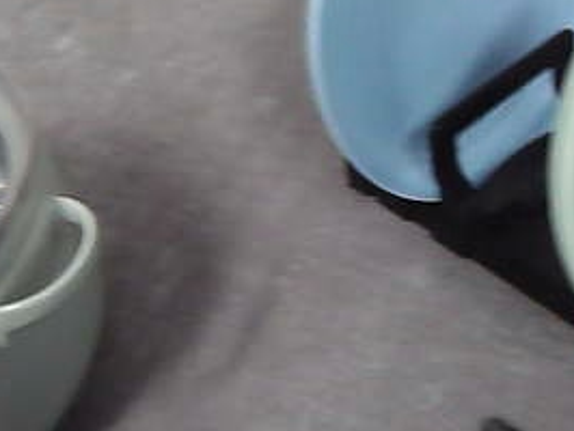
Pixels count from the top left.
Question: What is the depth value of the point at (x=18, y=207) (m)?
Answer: It's 0.430 m away.

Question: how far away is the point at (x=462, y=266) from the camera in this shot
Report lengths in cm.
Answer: Approximately 54.2 cm.

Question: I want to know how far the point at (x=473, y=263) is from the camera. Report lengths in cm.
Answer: It's roughly 54.2 cm from the lens.

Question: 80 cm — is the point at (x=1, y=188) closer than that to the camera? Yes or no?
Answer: yes

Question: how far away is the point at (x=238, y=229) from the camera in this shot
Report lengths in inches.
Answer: I'd say 23.1 in.

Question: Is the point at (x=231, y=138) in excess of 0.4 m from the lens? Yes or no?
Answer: yes

